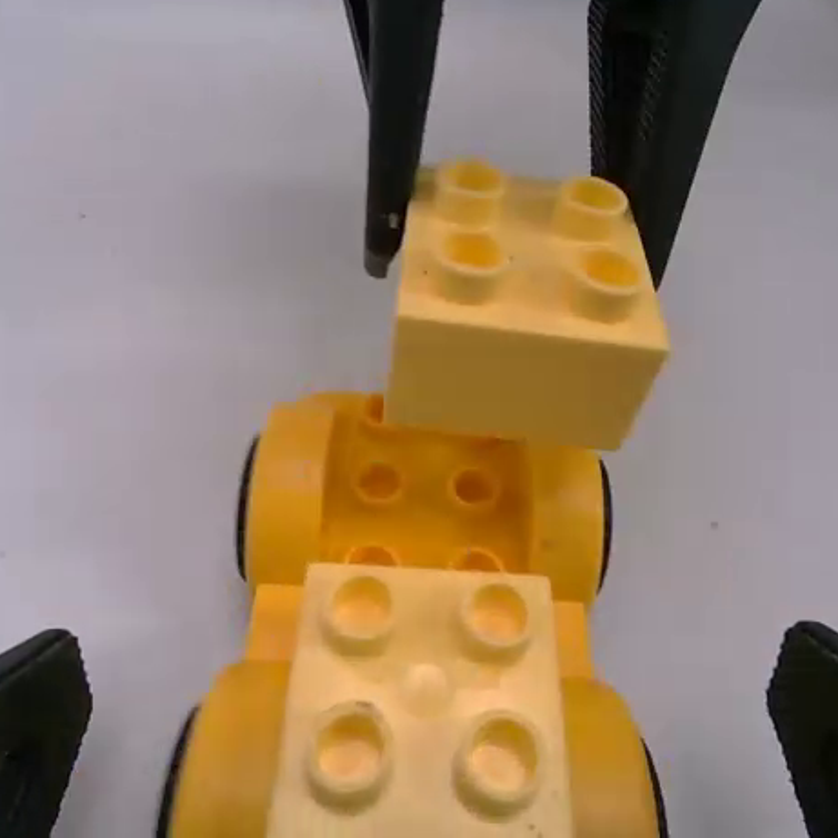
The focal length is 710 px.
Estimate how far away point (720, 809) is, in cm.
11.2
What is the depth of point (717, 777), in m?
0.116
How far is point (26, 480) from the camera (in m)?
0.144
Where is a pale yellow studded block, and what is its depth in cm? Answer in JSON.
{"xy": [426, 733], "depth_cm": 7.9}
